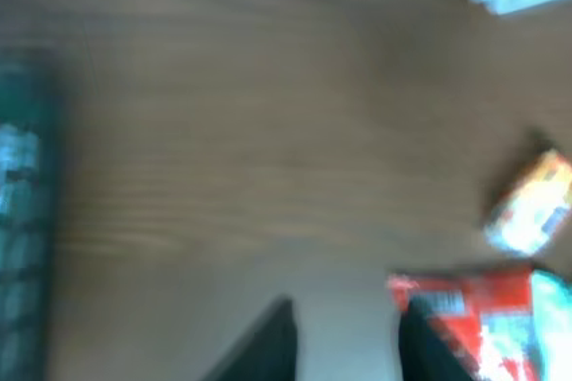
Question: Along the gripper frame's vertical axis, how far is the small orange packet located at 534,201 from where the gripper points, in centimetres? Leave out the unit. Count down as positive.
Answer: 8.5

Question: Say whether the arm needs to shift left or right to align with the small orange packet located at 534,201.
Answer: right

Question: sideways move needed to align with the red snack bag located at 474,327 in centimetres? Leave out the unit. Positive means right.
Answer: 9.3

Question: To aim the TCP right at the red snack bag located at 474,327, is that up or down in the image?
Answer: down

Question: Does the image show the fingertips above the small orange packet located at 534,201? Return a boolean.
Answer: false

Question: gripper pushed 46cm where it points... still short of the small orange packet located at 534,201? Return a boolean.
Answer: false

